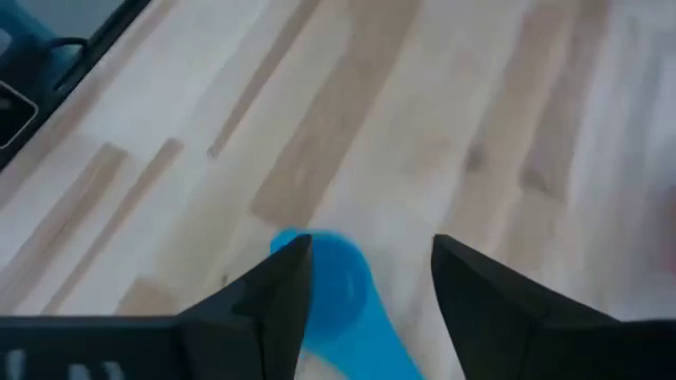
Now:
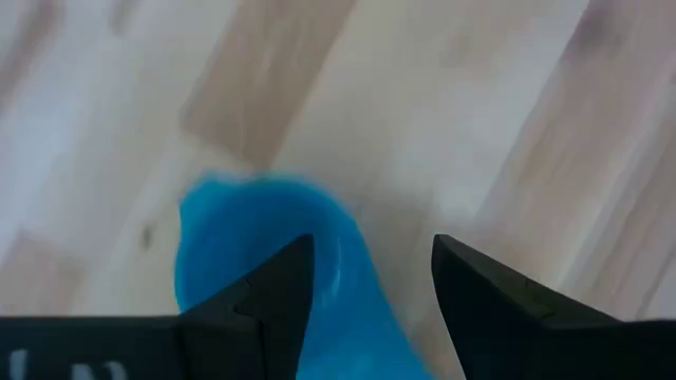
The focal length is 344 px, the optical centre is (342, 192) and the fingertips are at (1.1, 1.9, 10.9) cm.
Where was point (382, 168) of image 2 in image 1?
[369, 232]
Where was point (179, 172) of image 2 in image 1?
[245, 238]
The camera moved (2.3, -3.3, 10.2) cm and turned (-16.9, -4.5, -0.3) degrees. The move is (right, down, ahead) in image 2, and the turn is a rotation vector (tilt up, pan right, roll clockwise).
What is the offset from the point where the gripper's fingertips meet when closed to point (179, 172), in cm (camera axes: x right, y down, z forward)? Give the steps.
Same point in image 1: (245, 238)
Lens distortion: small
Without the rotation = (245, 238) rotated by (16.9, 4.5, 0.3) degrees = (273, 135)
Shift in x = 273 - 179 = 94 px
Pixels from centre = 273 - 342 = -69 px
Depth = (focal length * move right - pixels from centre * move ahead) / shift = (344 * 2.3 - (-69) * 10.2) / 94 = (791.2 - (-703.8)) / 94 = 1495 / 94 = 15.9 cm
Right of the camera = (x - centre x) * depth / focal length = (179 - 342) * 15.9 / 344 = -7.5 cm
Down from the camera = (y - centre y) * depth / focal length = (172 - 192) * 15.9 / 344 = -0.9 cm
From the fingertips = (right, down, depth) - fingertips = (-7.5, -0.9, 15.9) - (1.1, 1.9, 10.9) = (-8.6, -2.8, 5.0) cm
Between the fingers? no
